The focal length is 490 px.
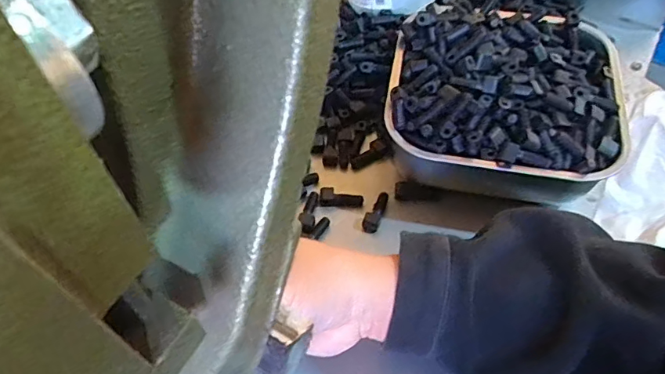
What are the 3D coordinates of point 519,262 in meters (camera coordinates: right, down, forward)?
(0.112, 0.046, 0.296)

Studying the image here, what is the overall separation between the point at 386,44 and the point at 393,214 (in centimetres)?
17.4

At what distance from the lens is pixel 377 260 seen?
0.287 meters

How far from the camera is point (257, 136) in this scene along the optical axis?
11.2cm

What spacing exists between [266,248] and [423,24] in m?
0.345

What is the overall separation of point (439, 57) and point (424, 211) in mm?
123

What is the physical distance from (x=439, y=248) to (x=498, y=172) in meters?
0.096

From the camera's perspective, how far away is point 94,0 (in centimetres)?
8.7

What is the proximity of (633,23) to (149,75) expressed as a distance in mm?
576

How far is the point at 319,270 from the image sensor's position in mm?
266

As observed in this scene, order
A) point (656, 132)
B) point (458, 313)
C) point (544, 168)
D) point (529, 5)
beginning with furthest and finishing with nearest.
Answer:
1. point (656, 132)
2. point (529, 5)
3. point (544, 168)
4. point (458, 313)

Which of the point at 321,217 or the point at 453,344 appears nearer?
the point at 453,344

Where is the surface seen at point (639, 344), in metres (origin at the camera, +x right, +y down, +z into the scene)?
(0.169, 0.087, 0.269)

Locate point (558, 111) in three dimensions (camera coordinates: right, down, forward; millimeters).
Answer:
(166, -55, 370)

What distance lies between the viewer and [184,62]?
11.1 centimetres

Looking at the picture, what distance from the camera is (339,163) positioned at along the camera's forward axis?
43.3 cm

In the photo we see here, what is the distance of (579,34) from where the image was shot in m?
0.429

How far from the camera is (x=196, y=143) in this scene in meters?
0.119

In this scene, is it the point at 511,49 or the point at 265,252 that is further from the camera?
the point at 511,49

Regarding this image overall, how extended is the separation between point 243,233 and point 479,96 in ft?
0.971

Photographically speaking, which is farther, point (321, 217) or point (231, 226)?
point (321, 217)

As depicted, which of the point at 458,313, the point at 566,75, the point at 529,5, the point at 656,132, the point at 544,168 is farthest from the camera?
the point at 656,132

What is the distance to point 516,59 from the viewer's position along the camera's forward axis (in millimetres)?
392
